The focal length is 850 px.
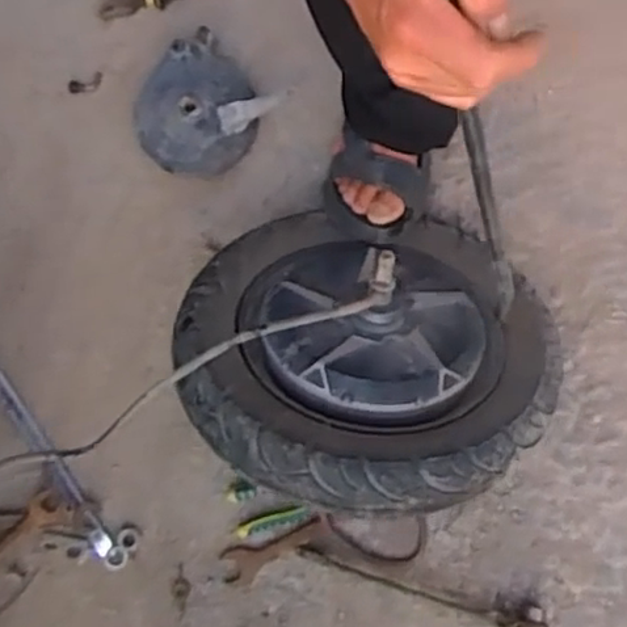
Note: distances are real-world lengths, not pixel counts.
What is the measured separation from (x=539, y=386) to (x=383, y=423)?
0.163 meters

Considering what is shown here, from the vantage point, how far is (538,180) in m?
1.015

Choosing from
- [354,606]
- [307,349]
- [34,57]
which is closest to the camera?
[307,349]

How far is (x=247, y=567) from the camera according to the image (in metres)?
0.967

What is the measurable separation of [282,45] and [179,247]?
0.288 metres

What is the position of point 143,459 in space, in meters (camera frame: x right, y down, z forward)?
(-0.190, 0.167, 0.998)

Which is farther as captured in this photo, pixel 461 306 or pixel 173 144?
pixel 173 144

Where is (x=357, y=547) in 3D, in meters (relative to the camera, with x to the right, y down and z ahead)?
(0.052, 0.265, 0.964)

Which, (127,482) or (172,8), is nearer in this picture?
(127,482)

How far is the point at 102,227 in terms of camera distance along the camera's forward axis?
1109 mm

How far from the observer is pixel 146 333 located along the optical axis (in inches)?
42.58

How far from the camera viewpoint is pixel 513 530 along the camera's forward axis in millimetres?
947

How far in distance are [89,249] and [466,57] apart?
77.3 centimetres

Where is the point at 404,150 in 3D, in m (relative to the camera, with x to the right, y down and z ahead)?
(0.108, -0.191, 0.982)

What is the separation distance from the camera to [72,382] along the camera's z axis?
105.2 centimetres

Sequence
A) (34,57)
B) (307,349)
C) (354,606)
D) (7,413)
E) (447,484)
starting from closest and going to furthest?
(447,484)
(307,349)
(354,606)
(7,413)
(34,57)

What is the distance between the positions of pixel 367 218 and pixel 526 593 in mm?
457

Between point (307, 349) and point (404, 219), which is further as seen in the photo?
point (404, 219)

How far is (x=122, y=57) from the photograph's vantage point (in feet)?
3.747

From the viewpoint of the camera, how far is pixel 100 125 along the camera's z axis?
3.702 feet

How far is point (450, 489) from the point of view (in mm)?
734

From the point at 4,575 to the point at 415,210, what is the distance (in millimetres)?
622

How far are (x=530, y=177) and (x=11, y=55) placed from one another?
2.318ft
